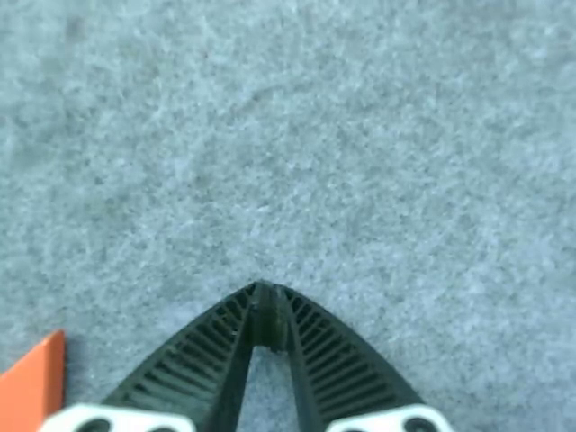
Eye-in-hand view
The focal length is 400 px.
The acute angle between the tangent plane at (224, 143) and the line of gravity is 90 deg.
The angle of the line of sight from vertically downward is 4 deg.
